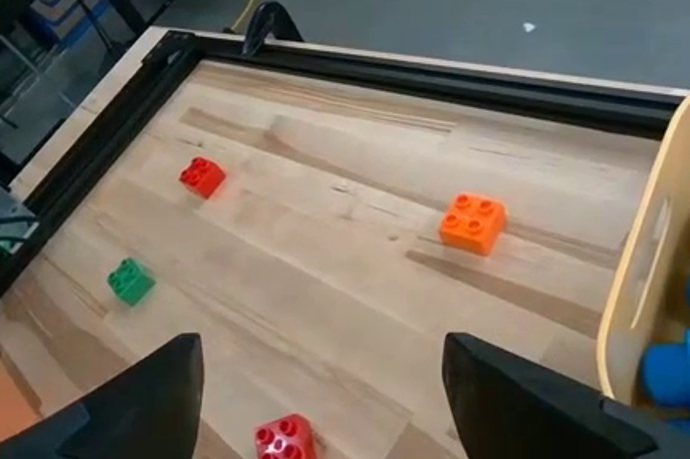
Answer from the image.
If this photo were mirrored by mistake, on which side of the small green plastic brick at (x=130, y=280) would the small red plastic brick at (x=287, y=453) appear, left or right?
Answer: left
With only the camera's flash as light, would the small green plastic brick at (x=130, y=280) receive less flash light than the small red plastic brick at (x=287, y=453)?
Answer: yes
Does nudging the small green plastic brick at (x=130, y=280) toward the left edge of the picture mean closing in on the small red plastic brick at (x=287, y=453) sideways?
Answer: no
